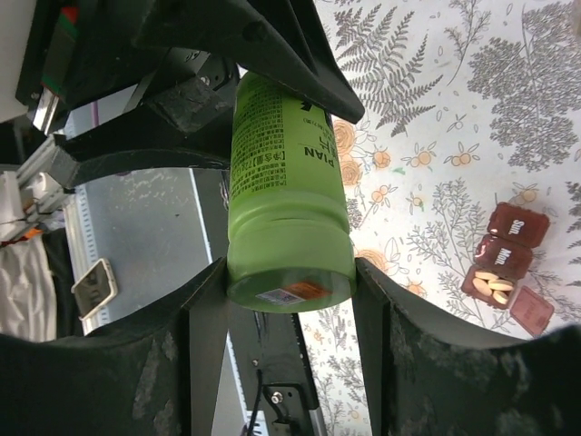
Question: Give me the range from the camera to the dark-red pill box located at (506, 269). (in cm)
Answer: Roughly 29.2 cm.

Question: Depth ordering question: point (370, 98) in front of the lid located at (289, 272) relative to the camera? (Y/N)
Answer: N.

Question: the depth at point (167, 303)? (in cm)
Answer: Roughly 9.5 cm.

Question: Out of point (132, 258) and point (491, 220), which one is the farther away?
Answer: Point (132, 258).

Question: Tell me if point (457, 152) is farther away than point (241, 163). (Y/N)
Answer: Y.

